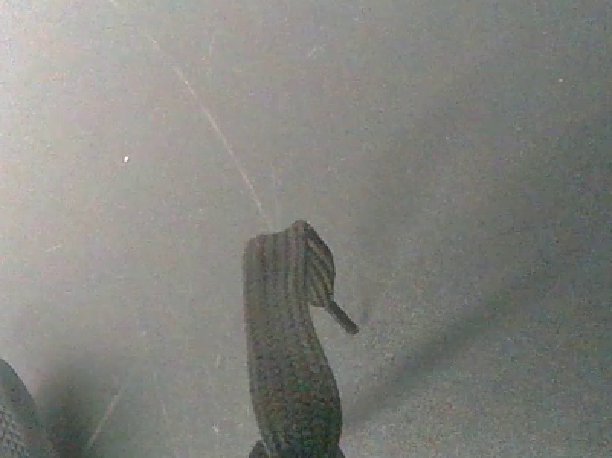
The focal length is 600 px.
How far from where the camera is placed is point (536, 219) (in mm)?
136

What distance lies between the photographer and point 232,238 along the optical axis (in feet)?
0.637

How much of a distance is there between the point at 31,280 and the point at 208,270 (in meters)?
0.123

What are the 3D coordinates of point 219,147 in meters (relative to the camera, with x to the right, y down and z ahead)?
(-0.030, -0.028, 0.206)

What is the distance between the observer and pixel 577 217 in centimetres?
13.0

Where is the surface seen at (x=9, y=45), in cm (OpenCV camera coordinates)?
(-16.6, -10.3, 33.1)

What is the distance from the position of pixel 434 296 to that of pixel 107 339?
13.9 cm

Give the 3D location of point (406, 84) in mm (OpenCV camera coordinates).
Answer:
(27, -38, 163)

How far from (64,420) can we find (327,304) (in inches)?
5.72

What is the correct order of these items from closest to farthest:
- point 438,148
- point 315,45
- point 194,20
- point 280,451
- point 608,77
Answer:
1. point 280,451
2. point 608,77
3. point 438,148
4. point 315,45
5. point 194,20

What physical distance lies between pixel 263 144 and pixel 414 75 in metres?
0.054

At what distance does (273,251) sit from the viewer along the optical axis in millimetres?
91

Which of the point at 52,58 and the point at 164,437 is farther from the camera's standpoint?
the point at 52,58

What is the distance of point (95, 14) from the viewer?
0.274 metres

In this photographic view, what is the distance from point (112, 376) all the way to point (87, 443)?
0.030m

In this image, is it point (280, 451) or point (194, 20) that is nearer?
point (280, 451)

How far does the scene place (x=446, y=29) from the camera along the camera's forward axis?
15.8cm

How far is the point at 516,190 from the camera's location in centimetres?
14.0

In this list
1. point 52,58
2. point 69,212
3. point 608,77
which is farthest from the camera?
point 52,58

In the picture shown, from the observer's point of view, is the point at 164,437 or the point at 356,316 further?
the point at 164,437

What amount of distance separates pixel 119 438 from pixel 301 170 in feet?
0.399

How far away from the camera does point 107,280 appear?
0.772 ft

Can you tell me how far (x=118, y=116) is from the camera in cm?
24.9
